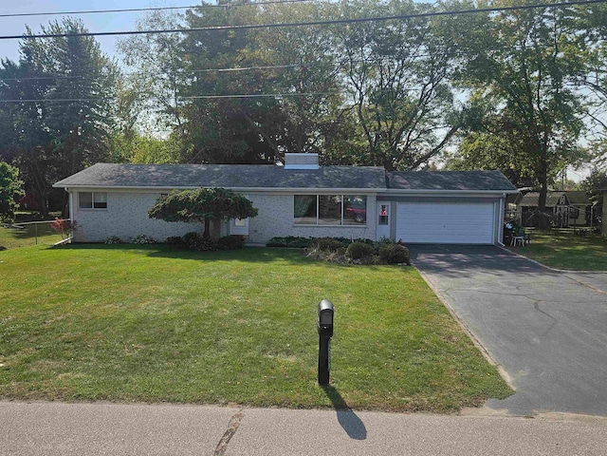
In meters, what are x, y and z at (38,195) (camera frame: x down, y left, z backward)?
(-2.98, 24.16, -39.84)

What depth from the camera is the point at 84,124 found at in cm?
3409

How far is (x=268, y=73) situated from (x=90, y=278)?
20.1m

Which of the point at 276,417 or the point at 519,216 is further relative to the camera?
the point at 519,216

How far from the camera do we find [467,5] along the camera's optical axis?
995 inches

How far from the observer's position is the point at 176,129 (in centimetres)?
3027

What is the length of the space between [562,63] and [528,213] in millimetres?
18096

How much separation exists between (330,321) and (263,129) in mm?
26695

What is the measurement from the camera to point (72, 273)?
1078 centimetres

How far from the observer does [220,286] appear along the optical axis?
9.38 meters

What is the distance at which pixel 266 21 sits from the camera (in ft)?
90.9

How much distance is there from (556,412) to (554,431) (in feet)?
1.60

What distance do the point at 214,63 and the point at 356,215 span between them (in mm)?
14455

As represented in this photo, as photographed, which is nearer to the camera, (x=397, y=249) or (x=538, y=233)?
(x=397, y=249)

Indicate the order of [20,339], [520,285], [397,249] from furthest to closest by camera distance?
[397,249]
[520,285]
[20,339]

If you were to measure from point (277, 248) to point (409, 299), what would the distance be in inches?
373

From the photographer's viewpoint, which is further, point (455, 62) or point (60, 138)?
point (60, 138)

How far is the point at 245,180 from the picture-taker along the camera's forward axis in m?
19.8

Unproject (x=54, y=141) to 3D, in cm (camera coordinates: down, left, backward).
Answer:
(-685, 1966, -3453)

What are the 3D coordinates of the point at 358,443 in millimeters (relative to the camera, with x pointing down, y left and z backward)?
(1796, -456, -3654)

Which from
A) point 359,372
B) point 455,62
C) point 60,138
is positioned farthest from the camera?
point 60,138

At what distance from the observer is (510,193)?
19.1 meters

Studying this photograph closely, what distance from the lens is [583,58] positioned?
81.3ft
